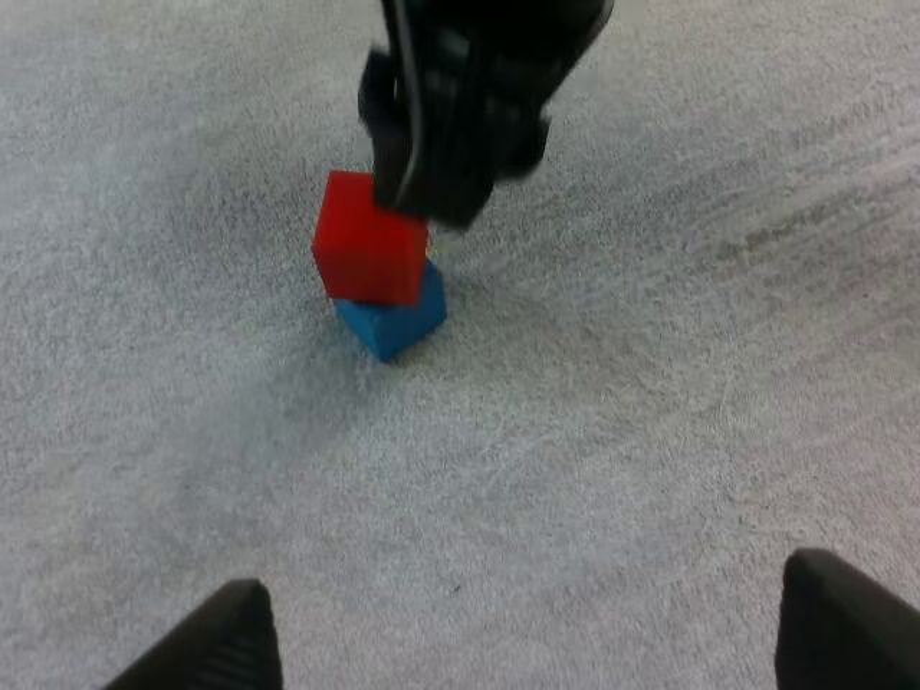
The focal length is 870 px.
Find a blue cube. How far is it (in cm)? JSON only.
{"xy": [388, 329], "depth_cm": 35.1}
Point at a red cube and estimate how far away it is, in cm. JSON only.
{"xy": [368, 247], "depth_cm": 31.2}
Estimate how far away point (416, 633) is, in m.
0.324
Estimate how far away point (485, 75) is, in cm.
21.7
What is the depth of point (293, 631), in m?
0.324
